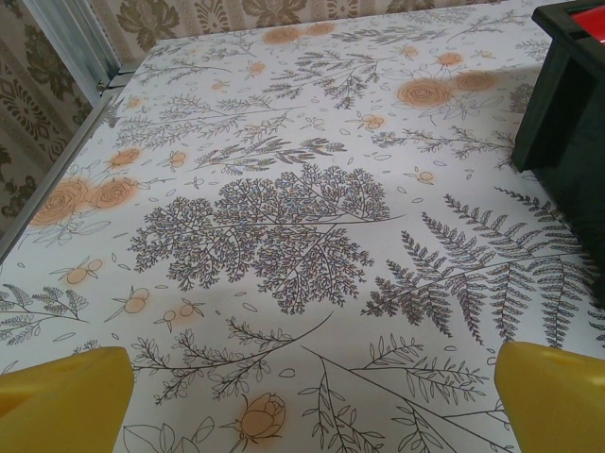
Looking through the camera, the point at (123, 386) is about 9.1 centimetres away.
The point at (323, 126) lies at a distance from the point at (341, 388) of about 18.5 centimetres.
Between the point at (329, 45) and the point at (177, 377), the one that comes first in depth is the point at (177, 377).
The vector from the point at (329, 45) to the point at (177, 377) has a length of 31.8 centimetres.
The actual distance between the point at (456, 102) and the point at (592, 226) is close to 13.7 centimetres.
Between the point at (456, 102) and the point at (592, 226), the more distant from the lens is the point at (456, 102).
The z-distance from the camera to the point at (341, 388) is 15.5 centimetres.
